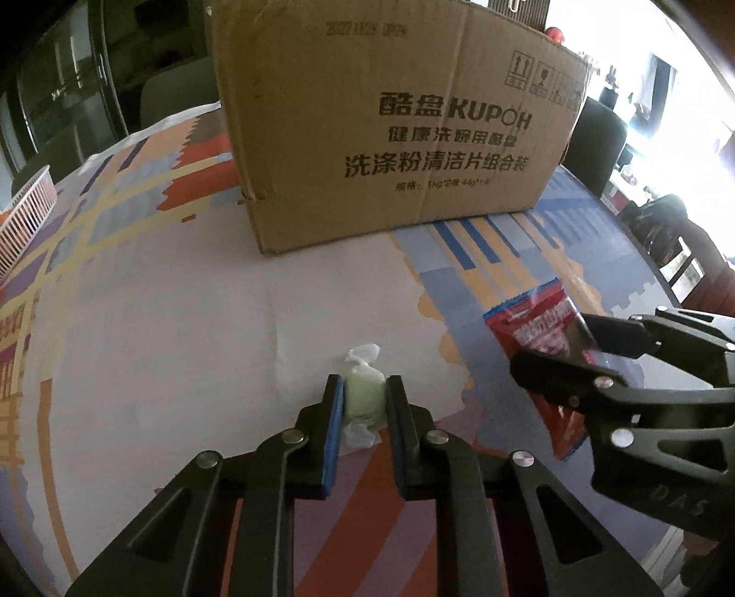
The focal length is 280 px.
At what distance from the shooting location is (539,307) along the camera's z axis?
0.382 feet

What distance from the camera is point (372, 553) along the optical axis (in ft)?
0.29

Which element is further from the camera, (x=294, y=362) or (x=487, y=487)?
(x=294, y=362)

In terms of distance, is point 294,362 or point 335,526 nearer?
point 335,526

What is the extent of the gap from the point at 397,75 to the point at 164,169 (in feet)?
0.97

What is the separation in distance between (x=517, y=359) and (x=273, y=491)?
0.10 meters

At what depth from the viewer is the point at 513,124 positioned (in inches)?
4.89

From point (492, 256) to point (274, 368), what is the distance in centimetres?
15.6

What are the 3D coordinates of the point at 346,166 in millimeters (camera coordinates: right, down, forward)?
(-9, -72, 126)

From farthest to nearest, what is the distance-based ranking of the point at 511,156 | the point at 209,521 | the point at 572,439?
the point at 511,156, the point at 572,439, the point at 209,521

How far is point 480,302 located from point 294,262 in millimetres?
114

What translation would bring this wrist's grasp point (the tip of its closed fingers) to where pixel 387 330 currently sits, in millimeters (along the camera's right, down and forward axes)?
(12, -25, 14)

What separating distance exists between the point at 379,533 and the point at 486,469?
6.2 cm

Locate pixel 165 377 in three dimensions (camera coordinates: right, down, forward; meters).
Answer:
(-0.107, 0.035, 0.122)

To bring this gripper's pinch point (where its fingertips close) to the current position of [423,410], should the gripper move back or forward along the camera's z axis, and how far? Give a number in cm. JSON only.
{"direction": "back", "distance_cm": 3.4}

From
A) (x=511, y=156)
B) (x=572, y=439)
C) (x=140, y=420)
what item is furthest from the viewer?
(x=511, y=156)

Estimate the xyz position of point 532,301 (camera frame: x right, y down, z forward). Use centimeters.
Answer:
(8.0, -0.5, 11.9)

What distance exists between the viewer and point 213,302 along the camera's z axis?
14.8 cm

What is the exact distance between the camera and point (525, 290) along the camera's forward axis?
166mm

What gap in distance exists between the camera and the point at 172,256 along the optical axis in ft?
0.54

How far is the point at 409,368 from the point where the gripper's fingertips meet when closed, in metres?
0.02

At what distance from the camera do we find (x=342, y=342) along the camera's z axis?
5.51 inches

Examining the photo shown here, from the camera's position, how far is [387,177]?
0.461 ft

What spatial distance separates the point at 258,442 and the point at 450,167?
178 millimetres

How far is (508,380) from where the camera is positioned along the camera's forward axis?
0.13 m

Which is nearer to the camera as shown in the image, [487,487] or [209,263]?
[487,487]

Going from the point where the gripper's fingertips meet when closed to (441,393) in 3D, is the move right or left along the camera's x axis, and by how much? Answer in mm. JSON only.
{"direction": "right", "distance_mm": 37}
